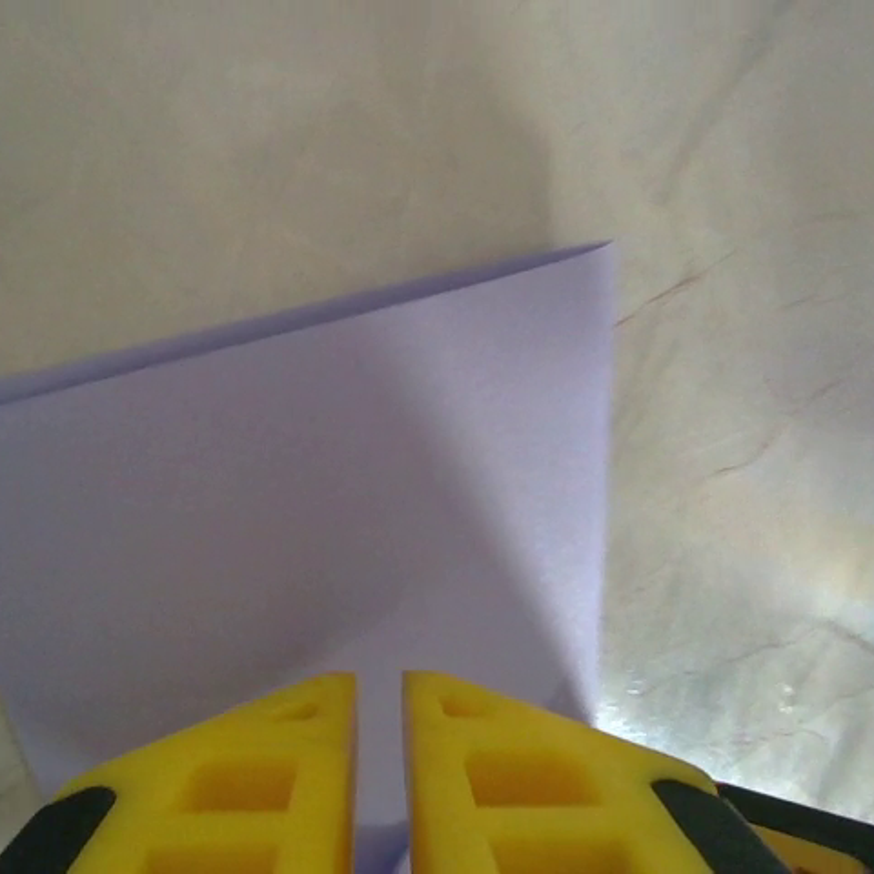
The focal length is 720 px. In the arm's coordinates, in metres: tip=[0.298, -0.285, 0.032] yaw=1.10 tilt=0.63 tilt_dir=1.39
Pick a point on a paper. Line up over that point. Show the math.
Paper: at (275, 492)
Where the gripper would land: (322, 659)
Error right in the picture ≈ -0.006 m
Error up in the picture ≈ 0.027 m
Picture right, in the arm's axes = (cos(yaw), sin(yaw)) = (cos(1.10), sin(1.10)) = (0.454, 0.891)
Picture up, in the arm's axes = (-sin(yaw), cos(yaw)) = (-0.891, 0.454)
Move = error right × picture right + error up × picture up = -0.006 × (0.454, 0.891) + 0.027 × (-0.891, 0.454) = (-0.027, 0.007) m
Goal = tip + move = (0.298, -0.285) + (-0.027, 0.007) = (0.271, -0.278) m
Length of the move = √((-0.027)² + 0.007²) = 0.028 m
Lined up before moving (within 0.02 m)? 0.028 ≥ 0.02, so no
